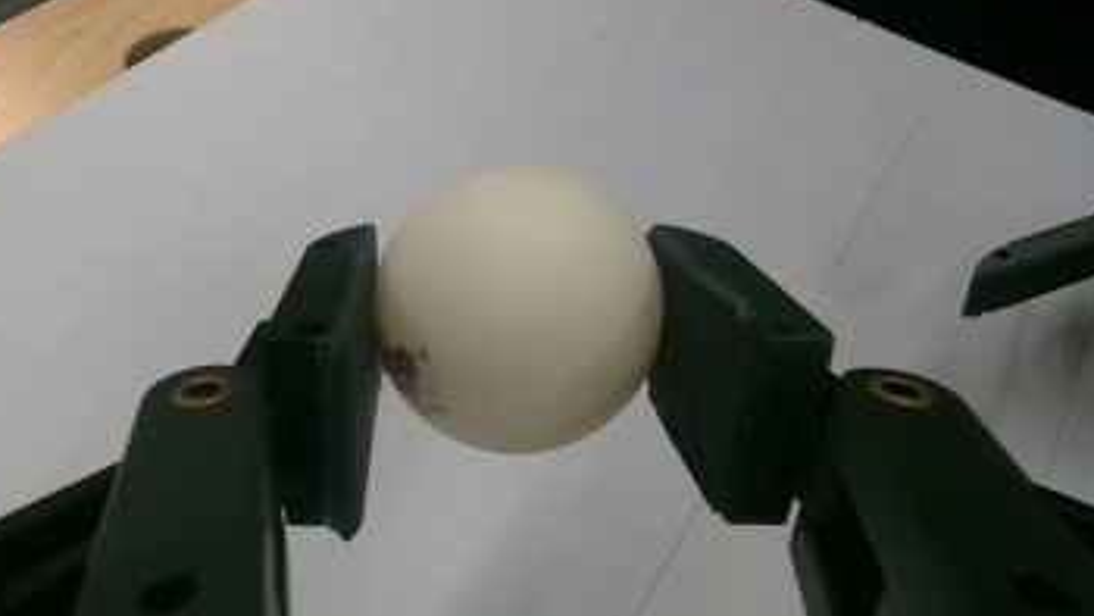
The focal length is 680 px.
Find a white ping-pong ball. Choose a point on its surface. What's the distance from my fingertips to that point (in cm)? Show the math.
Where the fingertips would meet: pixel (498, 311), depth ≈ 10.8 cm
White ping-pong ball: pixel (517, 311), depth ≈ 9.6 cm
Forward = object depth - fingertip depth = 9.6 - 10.8 = -1.2 cm
Right of the fingertips ≈ 0.2 cm
Down from the fingertips ≈ 0.0 cm
Total distance = √(forward² + right² + down²) = √((-1.2)² + 0.2² + 0.0²) = 1.2 cm
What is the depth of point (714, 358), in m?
0.090
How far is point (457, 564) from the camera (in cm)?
20.3
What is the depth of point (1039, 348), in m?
0.261
